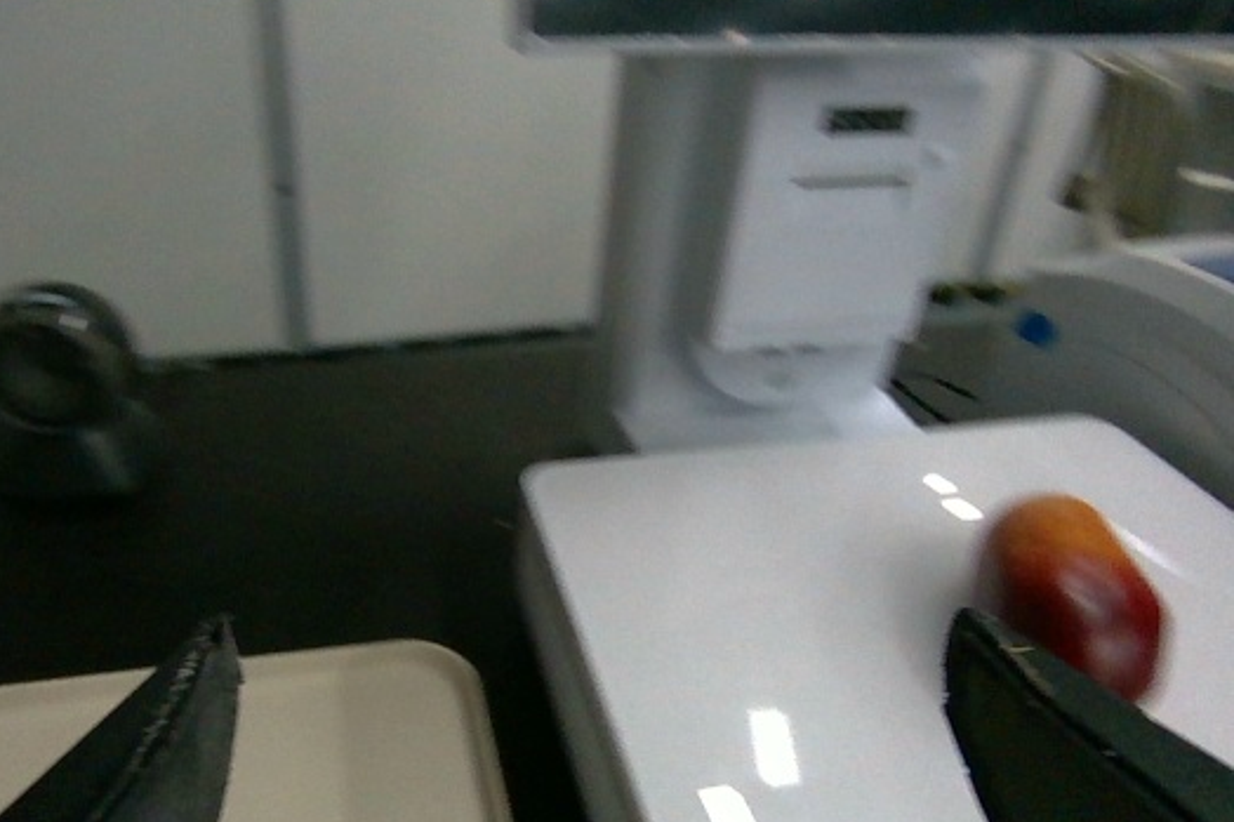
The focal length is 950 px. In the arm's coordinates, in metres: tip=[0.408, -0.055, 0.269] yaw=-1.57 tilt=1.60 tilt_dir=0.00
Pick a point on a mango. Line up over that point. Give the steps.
Mango: pixel (1070, 590)
Where the gripper would land: below the image
Gap right in the image ≈ 0.210 m
Gap up in the image ≈ 0.201 m
Image right, in the arm's axes = (cos(yaw), sin(yaw)) = (cos(-1.57), sin(-1.57)) = (0.001, -1.000)
Image up, in the arm's axes = (-sin(yaw), cos(yaw)) = (1.000, 0.001)
Move = gap right × image right + gap up × image up = 0.210 × (0.001, -1.000) + 0.201 × (1.000, 0.001) = (0.201, -0.210) m
Goal = tip + move = (0.408, -0.055) + (0.201, -0.210) = (0.609, -0.265) m
Distance to move = √(0.201² + (-0.210)²) = 0.291 m
Lined up before the move (within 0.02 m)? 0.291 ≥ 0.02, so no
